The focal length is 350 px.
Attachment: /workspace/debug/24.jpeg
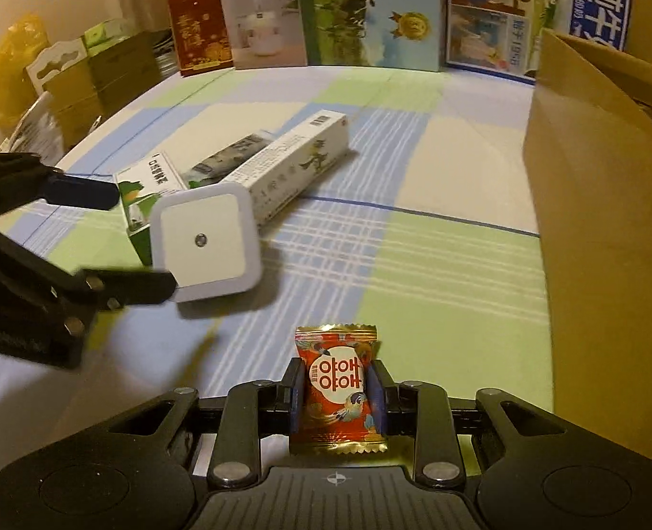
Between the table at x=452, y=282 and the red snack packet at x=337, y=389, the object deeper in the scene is the table.
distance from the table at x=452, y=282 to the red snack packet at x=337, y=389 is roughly 0.11 metres
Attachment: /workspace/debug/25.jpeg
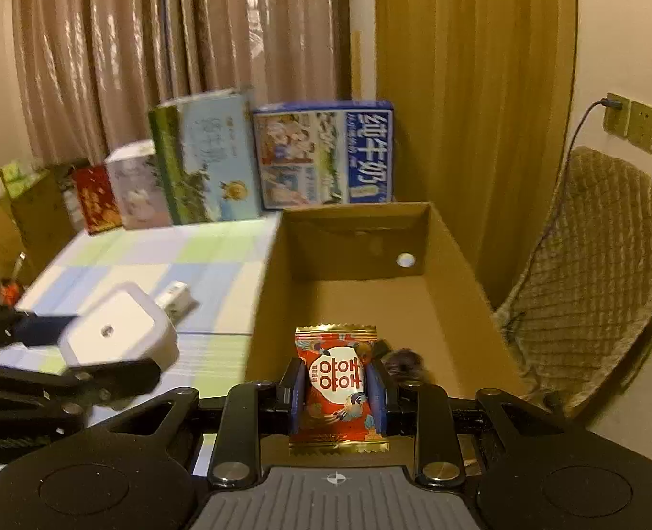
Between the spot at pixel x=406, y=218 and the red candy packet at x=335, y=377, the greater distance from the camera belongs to the spot at pixel x=406, y=218.
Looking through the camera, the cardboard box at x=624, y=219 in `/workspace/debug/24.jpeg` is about 0.10 metres away.
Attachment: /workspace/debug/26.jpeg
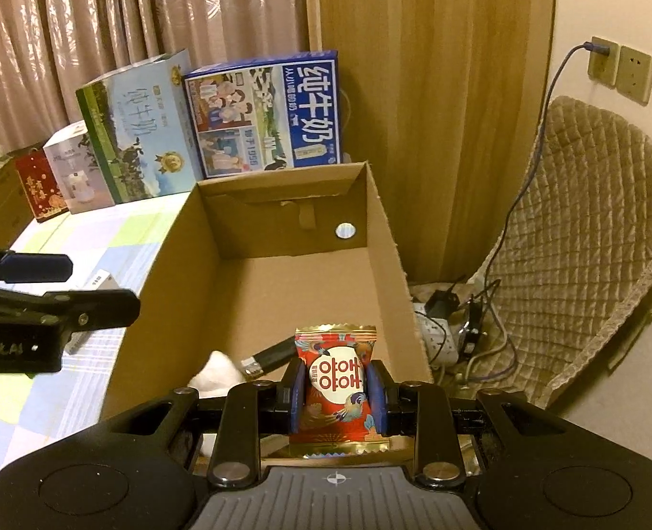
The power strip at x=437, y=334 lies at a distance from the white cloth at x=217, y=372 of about 0.53 metres.
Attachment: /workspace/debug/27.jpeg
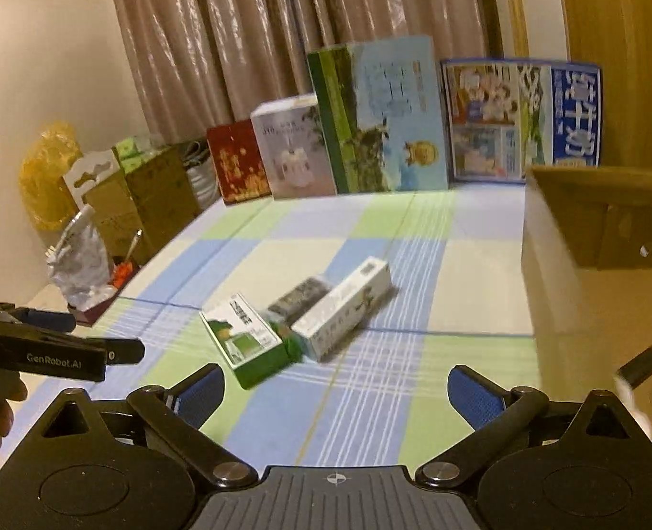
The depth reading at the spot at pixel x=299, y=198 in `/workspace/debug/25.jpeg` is 0.77 metres.
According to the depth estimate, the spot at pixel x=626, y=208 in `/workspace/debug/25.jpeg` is 0.50 metres from the camera.
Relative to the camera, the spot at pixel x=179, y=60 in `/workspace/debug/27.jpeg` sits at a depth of 1.52 metres.
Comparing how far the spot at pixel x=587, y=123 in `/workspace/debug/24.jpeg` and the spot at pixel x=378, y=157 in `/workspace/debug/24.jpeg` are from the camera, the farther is the spot at pixel x=378, y=157 in `/workspace/debug/24.jpeg`.
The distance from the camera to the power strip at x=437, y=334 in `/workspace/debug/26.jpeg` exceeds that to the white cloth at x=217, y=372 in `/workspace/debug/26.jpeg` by 0.40 metres.
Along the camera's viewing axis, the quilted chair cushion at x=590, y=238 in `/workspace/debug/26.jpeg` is 0.49 metres out.
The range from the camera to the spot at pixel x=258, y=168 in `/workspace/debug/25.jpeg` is 0.74 metres.
